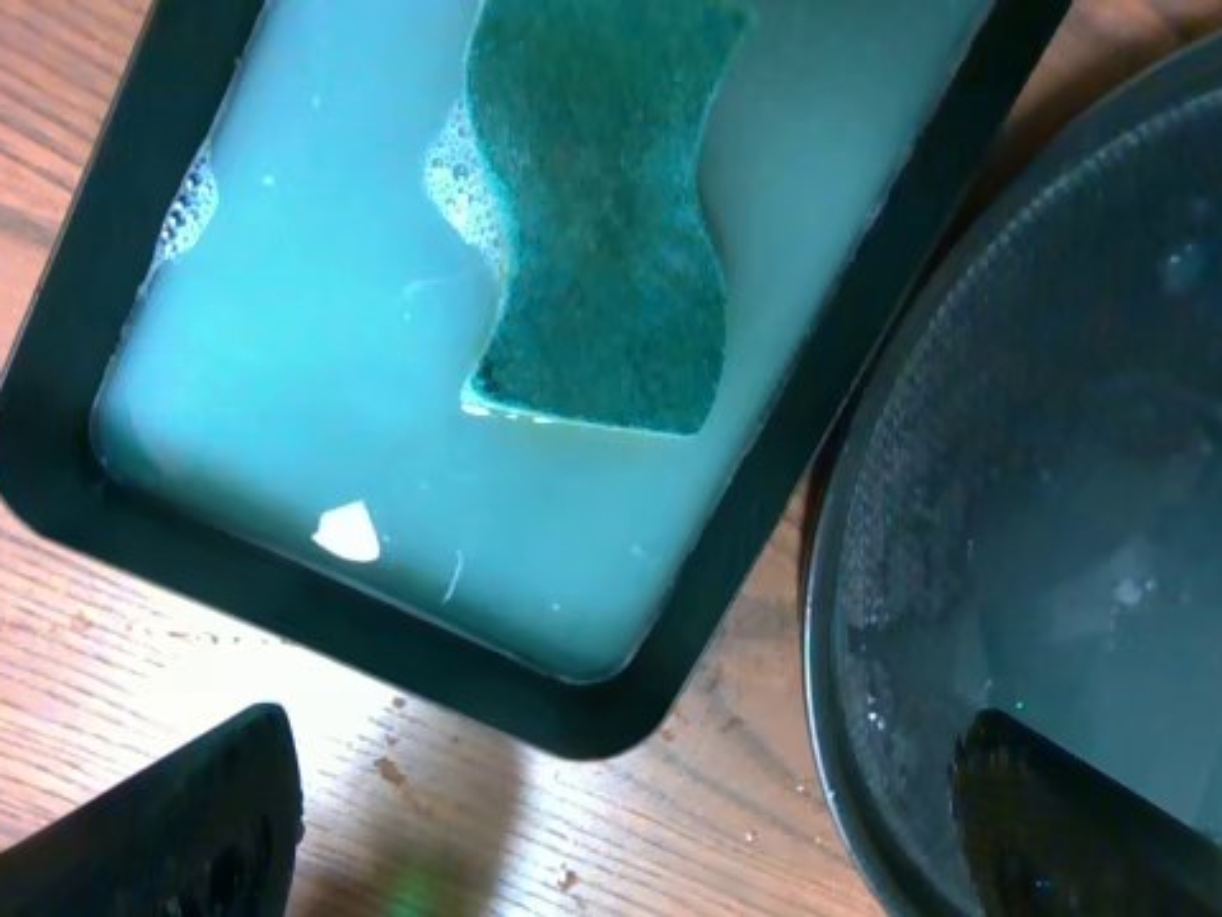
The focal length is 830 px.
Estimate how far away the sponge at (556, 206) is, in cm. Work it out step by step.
Actual span: about 7.4 cm
Edge pixels: (436, 198), (703, 217)
Span in the image = sqrt((703 - 436)^2 + (217 - 198)^2) = 268 px
Depth = focal length * actual span / span in the image = 830 * 7.4 / 268 = 22.9 cm
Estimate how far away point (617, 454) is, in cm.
24.8
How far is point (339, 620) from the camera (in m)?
0.237
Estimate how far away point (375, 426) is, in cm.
24.0
